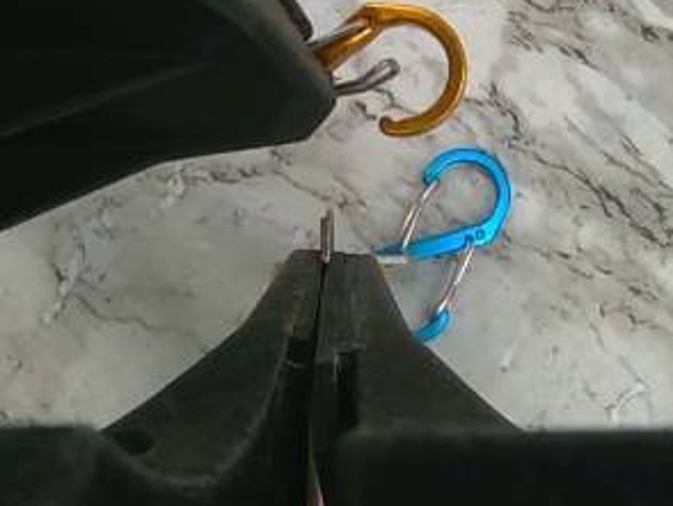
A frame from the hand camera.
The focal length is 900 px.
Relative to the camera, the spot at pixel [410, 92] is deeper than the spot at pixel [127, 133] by four inches.
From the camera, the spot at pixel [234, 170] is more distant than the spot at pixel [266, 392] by five inches.
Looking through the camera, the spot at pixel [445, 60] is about nine inches away.
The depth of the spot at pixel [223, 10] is four inches.
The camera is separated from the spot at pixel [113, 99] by five inches.
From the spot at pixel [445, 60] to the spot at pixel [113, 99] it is five inches.
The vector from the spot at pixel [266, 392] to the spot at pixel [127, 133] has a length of two inches.
